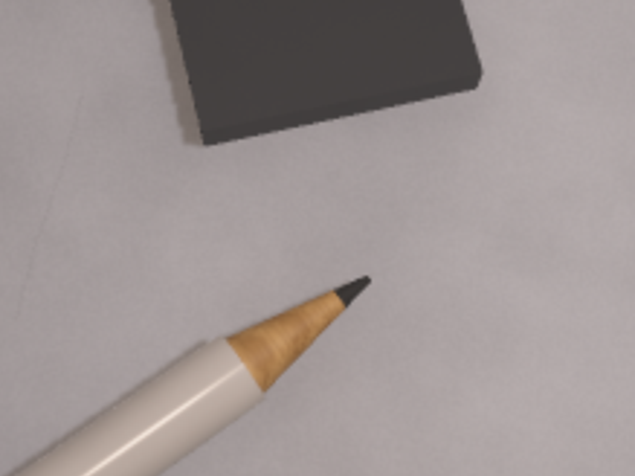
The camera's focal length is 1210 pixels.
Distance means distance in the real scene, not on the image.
The vector from the spot at (178, 21) to the spot at (265, 291) has a length of 5.2 cm.
Seen from the camera, the spot at (134, 454) lies at a depth of 19.8 cm.
The real-world distance between the spot at (297, 62) and the spot at (134, 454) is approximately 7.5 cm.
From the viewpoint of this photo, the spot at (297, 62) is 22.2 cm away.
The photo places the spot at (178, 21) at a depth of 22.4 cm.
